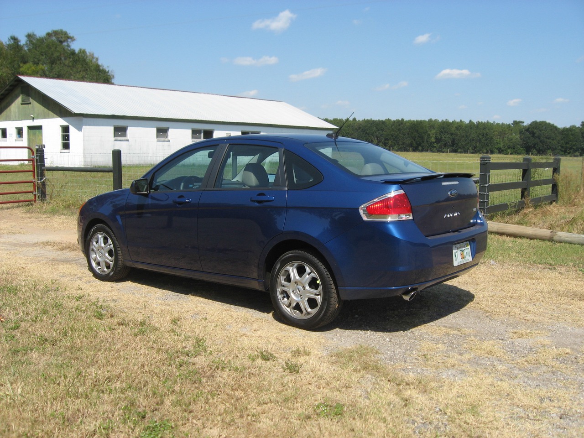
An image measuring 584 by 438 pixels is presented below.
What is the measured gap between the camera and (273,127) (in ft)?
134

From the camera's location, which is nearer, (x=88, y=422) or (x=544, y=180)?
(x=88, y=422)

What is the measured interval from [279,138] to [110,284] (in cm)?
280

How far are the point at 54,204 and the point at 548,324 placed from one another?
1227cm

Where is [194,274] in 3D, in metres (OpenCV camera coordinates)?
(-0.99, 0.56, 5.75)

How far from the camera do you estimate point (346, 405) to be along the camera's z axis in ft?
11.1

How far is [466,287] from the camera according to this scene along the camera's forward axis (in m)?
6.47

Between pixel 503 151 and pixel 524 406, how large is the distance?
47116 millimetres

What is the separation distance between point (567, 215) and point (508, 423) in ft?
28.2

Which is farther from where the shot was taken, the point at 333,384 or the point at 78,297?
the point at 78,297

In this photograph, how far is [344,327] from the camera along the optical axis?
5.04 meters

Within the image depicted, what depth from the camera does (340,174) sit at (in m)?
4.77

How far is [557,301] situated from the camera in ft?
19.2

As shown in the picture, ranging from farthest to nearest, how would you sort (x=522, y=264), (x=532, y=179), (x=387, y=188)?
(x=532, y=179) > (x=522, y=264) > (x=387, y=188)

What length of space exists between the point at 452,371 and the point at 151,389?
2.05 m

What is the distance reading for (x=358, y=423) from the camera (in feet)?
10.4

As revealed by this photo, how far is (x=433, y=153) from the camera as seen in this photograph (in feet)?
173

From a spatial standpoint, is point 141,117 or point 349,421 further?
point 141,117

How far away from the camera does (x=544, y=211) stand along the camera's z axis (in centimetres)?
1197

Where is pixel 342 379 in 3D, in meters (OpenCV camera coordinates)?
(0.34, 1.08, 3.80)

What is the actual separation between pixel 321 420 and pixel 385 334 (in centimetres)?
175

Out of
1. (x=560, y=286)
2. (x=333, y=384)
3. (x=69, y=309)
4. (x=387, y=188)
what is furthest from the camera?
(x=560, y=286)

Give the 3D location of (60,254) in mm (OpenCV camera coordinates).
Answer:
(-3439, 533, 8438)
